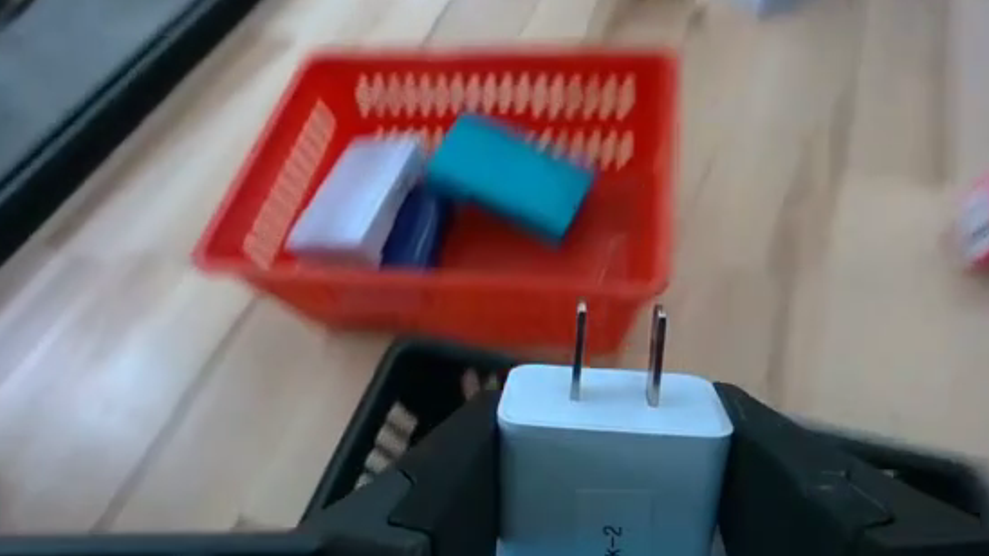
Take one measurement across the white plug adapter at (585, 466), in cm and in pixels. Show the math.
True span: about 3.3 cm
Edge pixels: (501, 465), (723, 469)
Span in the image = sqrt((723 - 501)^2 + (469 - 465)^2) = 222 px
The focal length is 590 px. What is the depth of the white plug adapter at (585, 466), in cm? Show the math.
Distance from the camera = focal length * true span / span in the image = 590 * 3.3 / 222 = 8.8 cm
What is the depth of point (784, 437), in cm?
8.3
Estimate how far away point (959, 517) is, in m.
0.06
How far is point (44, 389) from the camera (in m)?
0.23
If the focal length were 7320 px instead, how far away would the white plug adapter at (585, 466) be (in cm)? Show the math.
Distance from the camera = focal length * true span / span in the image = 7320 * 3.3 / 222 = 108.8 cm
